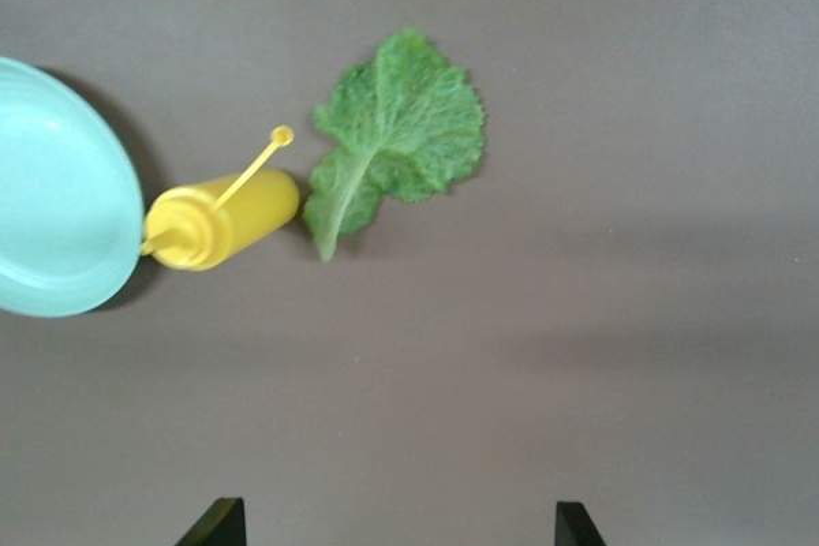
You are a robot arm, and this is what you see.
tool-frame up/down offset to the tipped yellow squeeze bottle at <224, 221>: 10 cm up
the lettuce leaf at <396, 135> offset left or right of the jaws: 2 cm left
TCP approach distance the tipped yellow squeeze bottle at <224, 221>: 15 cm
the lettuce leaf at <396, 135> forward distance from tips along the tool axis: 25 cm
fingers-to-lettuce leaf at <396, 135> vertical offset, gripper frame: 17 cm up
